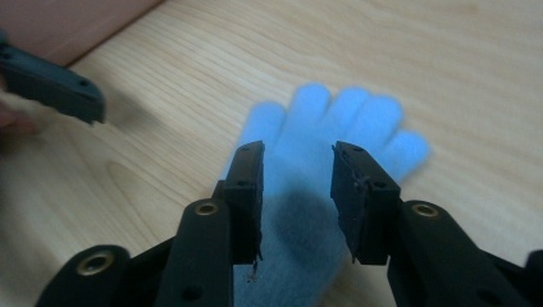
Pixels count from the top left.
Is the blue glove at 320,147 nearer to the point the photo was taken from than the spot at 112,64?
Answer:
Yes.
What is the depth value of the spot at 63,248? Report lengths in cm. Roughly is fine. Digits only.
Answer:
13
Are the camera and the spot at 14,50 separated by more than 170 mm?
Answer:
No.
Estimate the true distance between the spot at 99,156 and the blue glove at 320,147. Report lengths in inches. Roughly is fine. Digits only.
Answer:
5
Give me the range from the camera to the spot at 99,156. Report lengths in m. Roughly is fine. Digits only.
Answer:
0.16
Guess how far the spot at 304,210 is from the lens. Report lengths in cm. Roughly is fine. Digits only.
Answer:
10
